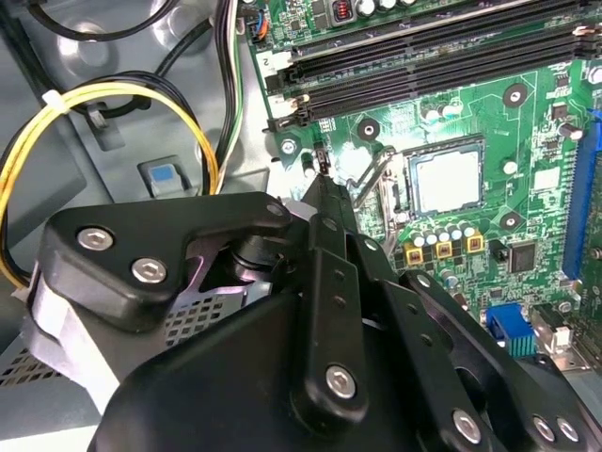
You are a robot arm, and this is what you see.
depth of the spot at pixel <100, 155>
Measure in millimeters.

It's about 216 mm away.

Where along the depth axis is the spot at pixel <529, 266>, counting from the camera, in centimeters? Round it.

It's roughly 24 cm from the lens.

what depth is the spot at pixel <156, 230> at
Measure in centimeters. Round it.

Depth: 8 cm.

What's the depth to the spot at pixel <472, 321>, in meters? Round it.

Its depth is about 0.11 m.

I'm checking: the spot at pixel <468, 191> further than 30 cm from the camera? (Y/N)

N.

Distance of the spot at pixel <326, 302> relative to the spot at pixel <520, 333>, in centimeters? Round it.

My estimate is 21 cm.

